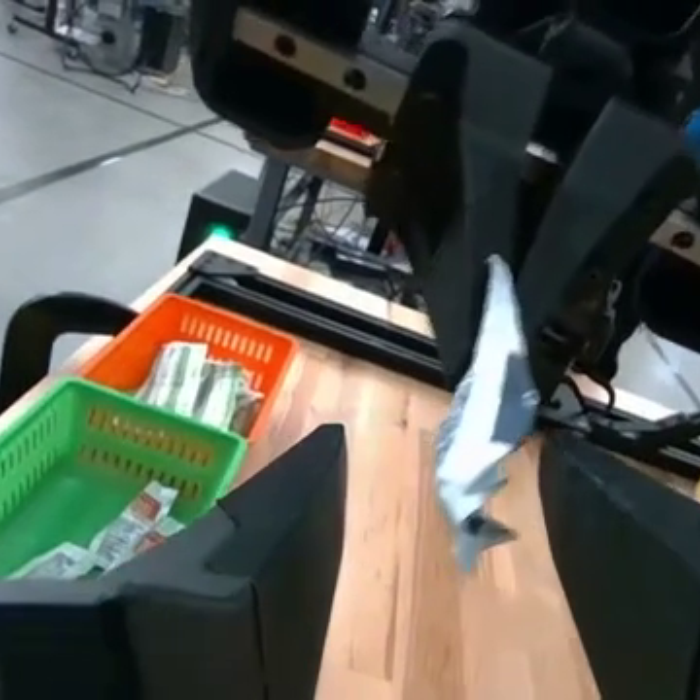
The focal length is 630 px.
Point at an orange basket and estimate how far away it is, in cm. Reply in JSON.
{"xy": [179, 319], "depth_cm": 49.9}
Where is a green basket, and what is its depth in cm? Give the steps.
Pixel: (57, 475)
Endpoints: (28, 411), (67, 541)
Span in the image = √((67 − 28)² + (541 − 411)²) = 136 px
True span ≈ 7.3 cm
Distance = focal length × true span ÷ span in the image = 630 × 7.3 ÷ 136 = 33.8 cm
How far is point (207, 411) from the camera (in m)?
0.425
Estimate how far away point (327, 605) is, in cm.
9.2
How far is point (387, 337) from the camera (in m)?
0.690
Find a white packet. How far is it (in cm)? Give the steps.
Pixel: (113, 545)
Endpoints: (95, 563), (172, 489)
Span in the image = √((172 − 95)² + (563 − 489)²) = 107 px
True span ≈ 5.9 cm
Distance = focal length × true span ÷ span in the image = 630 × 5.9 ÷ 107 = 34.7 cm
